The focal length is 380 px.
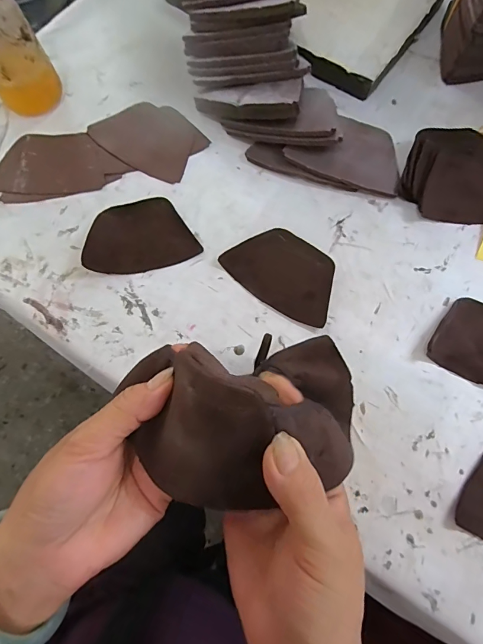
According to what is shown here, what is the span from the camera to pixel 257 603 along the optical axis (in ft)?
0.619

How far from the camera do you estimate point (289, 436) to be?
16.8 cm

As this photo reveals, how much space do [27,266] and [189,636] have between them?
35.5cm

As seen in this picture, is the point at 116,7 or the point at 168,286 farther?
the point at 116,7

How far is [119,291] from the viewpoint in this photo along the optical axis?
1.145 ft

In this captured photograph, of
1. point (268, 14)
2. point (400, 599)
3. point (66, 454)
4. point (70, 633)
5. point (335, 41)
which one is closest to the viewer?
point (66, 454)

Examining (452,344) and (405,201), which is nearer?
(452,344)

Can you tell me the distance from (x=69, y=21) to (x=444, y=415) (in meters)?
0.607

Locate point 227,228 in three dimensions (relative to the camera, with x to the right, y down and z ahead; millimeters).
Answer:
(-14, -92, 370)

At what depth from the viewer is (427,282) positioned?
0.352 metres

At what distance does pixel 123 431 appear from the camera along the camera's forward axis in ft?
0.657

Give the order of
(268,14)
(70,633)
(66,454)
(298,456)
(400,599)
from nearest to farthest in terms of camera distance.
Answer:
(298,456), (66,454), (400,599), (70,633), (268,14)

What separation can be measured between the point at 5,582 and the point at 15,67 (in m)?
0.427

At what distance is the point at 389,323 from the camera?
1.116 feet

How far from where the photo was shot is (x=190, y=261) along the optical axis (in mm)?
360

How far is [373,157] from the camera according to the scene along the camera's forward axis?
1.256 ft

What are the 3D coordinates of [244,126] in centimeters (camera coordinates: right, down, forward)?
(0.3, -20.2, 38.9)

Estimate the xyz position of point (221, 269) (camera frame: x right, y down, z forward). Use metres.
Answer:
(-0.019, -0.050, 0.355)

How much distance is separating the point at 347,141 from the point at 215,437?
338mm

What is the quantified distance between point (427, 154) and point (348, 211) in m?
0.094

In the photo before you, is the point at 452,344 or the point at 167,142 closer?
the point at 452,344

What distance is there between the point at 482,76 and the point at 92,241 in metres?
0.470

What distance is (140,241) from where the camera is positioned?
0.359m
